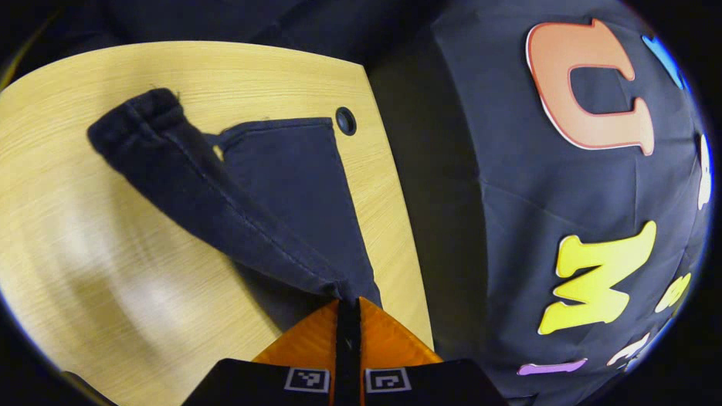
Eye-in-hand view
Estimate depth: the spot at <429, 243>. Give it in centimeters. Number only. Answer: 52.2
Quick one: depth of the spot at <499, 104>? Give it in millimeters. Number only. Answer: 320
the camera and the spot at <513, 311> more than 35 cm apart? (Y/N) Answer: Y
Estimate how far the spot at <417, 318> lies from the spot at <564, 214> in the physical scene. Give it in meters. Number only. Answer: 0.460
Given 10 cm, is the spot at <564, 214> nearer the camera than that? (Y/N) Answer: N
